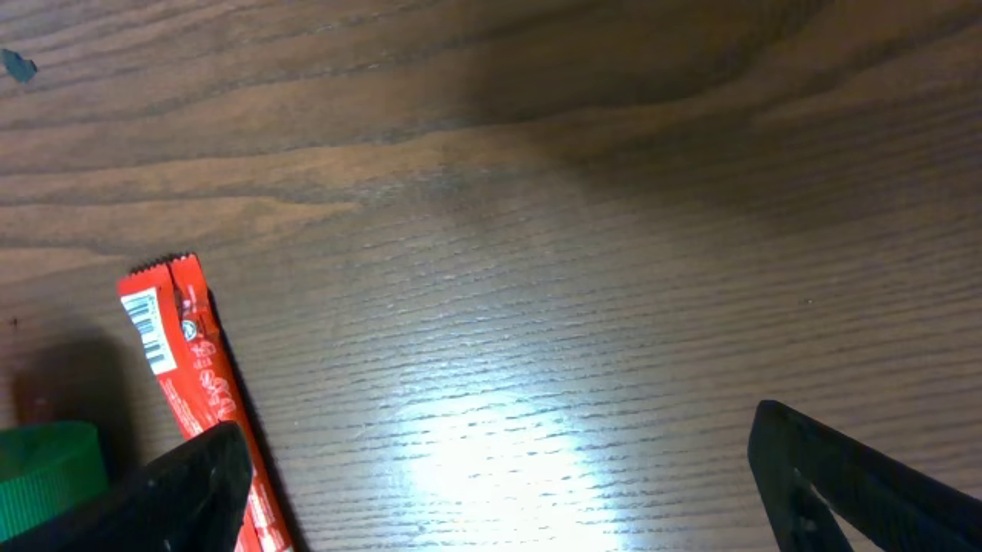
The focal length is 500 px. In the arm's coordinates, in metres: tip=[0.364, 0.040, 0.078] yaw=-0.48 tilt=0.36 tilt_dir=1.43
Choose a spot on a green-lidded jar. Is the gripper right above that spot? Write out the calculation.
Green-lidded jar: pixel (52, 469)
Where the gripper would land: (518, 348)
Gap right in the picture: about -0.163 m
Gap up in the picture: about -0.042 m
Picture right, in the arm's axes = (cos(yaw), sin(yaw)) = (cos(-0.48), sin(-0.48)) = (0.887, -0.462)
Picture up, in the arm's axes = (-sin(yaw), cos(yaw)) = (0.462, 0.887)
Move = gap right * picture right + gap up * picture up = -0.163 * (0.887, -0.462) + (-0.042) * (0.462, 0.887) = (-0.164, 0.038) m
Target = tip + move = (0.364, 0.040) + (-0.164, 0.038) = (0.200, 0.078) m
Length of the move = sqrt((-0.164)^2 + 0.038^2) = 0.168 m
Lined up (within 0.02 m)? 0.168 >= 0.02, so no
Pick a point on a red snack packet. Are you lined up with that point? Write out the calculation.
Red snack packet: pixel (164, 290)
Where the gripper would land: (518, 348)
Gap right in the picture: about -0.138 m
Gap up in the picture: about 0.020 m
Picture right, in the arm's axes = (cos(yaw), sin(yaw)) = (cos(-0.48), sin(-0.48)) = (0.887, -0.462)
Picture up, in the arm's axes = (-sin(yaw), cos(yaw)) = (0.462, 0.887)
Move = gap right * picture right + gap up * picture up = -0.138 * (0.887, -0.462) + 0.020 * (0.462, 0.887) = (-0.113, 0.081) m
Target = tip + move = (0.364, 0.040) + (-0.113, 0.081) = (0.251, 0.121) m
Length of the move = sqrt((-0.113)^2 + 0.081^2) = 0.139 m
Lined up (within 0.02 m)? 0.139 >= 0.02, so no
